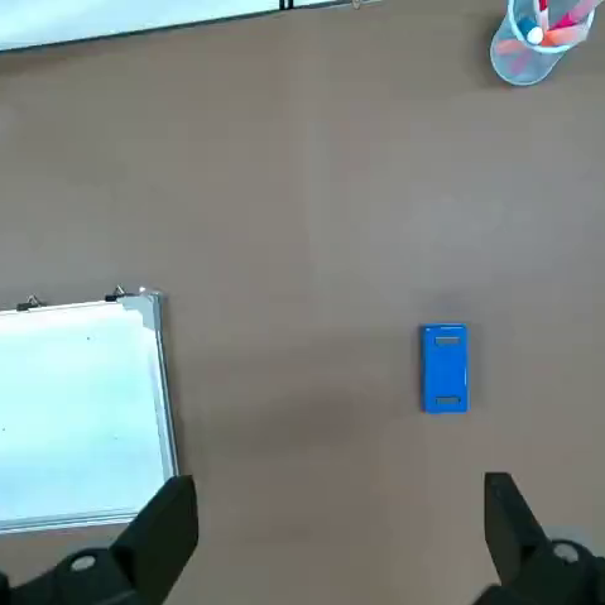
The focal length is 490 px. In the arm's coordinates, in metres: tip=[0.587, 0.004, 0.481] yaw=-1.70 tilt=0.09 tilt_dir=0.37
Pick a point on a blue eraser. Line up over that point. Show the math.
Blue eraser: at (443, 341)
Spot straight below the gripper: (382, 334)
Error right in the image ≈ 0.074 m
Error up in the image ≈ -0.006 m
Image right, in the arm's axes = (cos(yaw), sin(yaw)) = (cos(-1.70), sin(-1.70)) = (-0.129, -0.992)
Image up, in the arm's axes = (-sin(yaw), cos(yaw)) = (0.992, -0.129)
Move = error right × image right + error up × image up = 0.074 × (-0.129, -0.992) + (-0.006) × (0.992, -0.129) = (-0.015, -0.073) m
New position = tip + move = (0.587, 0.004) + (-0.015, -0.073) = (0.572, -0.069) m
Distance to move = √((-0.015)² + (-0.073)²) = 0.075 m
Lined up before the move (within 0.02 m)? 0.075 ≥ 0.02, so no
